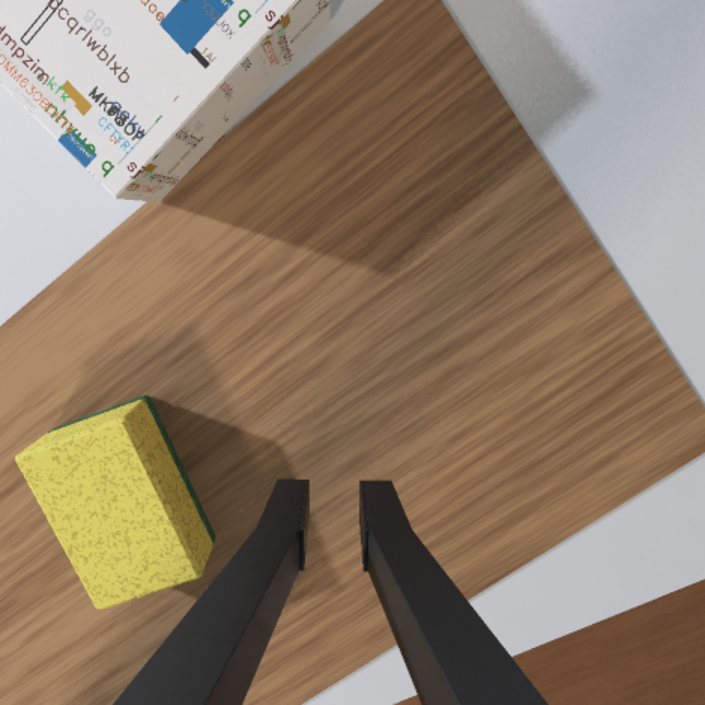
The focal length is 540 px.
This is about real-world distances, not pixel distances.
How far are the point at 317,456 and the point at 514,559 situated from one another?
0.403 feet

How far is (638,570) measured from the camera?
1.002ft

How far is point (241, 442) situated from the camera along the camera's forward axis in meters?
0.28

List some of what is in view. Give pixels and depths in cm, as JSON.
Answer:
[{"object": "sponge", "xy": [121, 502], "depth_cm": 24.9}, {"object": "box", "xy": [127, 30], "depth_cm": 18.6}]

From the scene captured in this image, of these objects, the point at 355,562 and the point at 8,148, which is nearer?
the point at 8,148

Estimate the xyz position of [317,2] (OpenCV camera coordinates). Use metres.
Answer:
(-0.013, -0.131, 0.202)

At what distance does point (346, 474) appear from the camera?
0.938ft

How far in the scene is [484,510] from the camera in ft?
0.96

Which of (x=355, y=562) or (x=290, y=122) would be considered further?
(x=355, y=562)

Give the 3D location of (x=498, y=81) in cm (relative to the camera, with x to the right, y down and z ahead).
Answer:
(6.5, -12.0, 24.3)

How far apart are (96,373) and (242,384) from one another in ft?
0.24

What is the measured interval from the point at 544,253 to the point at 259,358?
147 mm

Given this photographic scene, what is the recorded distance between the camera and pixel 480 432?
28.2 cm

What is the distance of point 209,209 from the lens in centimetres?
25.1

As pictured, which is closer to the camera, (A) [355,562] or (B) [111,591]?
(B) [111,591]

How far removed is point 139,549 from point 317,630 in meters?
0.12

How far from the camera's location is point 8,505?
0.29m

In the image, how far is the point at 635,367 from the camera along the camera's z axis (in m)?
0.28
